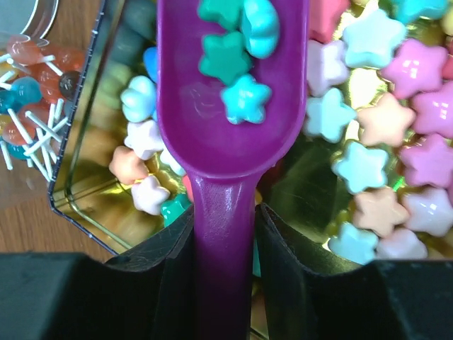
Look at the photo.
[request] Q: lateral offset of the metal tin at [33, 20] from the end effector's fingertips.
[reply] left 4.6 inches
[request] Would the hand remain short of the metal tin at [33, 20] following a 1 inch forward move along its axis?
[reply] yes
[request] Is the separation between the purple scoop and the tool tip below 0.8 inches?
[reply] no
